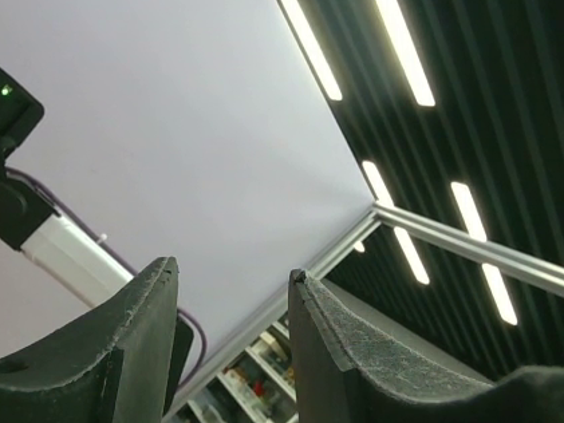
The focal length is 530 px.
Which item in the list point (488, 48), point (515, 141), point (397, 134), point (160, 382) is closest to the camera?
point (160, 382)

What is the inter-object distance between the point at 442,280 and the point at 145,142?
11.405ft

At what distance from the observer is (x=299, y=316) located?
114 millimetres

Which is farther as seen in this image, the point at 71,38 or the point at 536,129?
the point at 536,129

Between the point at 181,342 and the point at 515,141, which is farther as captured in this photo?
the point at 515,141

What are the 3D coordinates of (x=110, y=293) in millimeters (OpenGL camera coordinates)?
(-185, -89, -549)

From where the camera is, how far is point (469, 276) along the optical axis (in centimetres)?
364.8

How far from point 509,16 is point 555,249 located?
128.1 cm

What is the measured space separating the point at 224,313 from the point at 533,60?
178.3 centimetres

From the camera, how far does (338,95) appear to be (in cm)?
335.0

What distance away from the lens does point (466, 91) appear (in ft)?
8.101

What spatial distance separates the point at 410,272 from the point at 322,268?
130.59 inches

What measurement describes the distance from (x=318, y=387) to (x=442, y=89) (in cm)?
273.5

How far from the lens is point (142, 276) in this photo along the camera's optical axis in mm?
124

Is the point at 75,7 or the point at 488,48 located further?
the point at 488,48

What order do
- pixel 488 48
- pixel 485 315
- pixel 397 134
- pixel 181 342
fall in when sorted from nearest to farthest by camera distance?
1. pixel 181 342
2. pixel 488 48
3. pixel 397 134
4. pixel 485 315

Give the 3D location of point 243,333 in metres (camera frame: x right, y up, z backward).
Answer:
(-0.078, -0.239, -1.020)

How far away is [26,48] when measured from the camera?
2.301ft

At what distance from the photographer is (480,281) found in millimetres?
3583

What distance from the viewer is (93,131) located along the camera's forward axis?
0.782 meters

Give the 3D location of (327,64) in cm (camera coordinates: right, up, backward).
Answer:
(27.1, 89.6, -322.5)

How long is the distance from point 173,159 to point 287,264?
1.082 ft

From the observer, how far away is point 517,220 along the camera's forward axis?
111.25 inches
